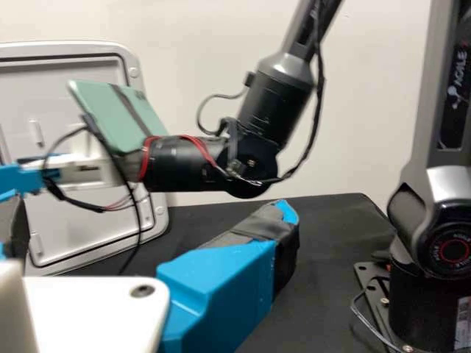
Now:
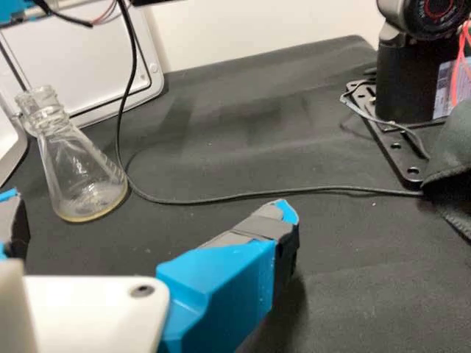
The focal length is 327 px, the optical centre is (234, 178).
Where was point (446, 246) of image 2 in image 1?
out of view
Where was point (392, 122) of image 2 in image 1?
[409, 347]
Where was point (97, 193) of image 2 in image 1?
out of view
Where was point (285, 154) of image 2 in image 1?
out of view
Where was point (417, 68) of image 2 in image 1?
[434, 298]
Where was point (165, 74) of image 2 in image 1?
[170, 211]
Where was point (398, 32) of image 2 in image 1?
[411, 260]
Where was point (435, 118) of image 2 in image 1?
[457, 349]
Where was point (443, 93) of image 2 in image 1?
[464, 326]
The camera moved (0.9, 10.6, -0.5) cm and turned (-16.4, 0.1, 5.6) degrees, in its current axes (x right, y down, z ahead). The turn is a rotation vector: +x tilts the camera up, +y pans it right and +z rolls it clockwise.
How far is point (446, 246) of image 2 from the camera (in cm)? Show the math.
Same point in image 1: out of view, so can't triangulate
Depth ≈ 22.9 cm
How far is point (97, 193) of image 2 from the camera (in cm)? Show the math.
Same point in image 1: out of view, so can't triangulate
Depth ≈ 34.5 cm
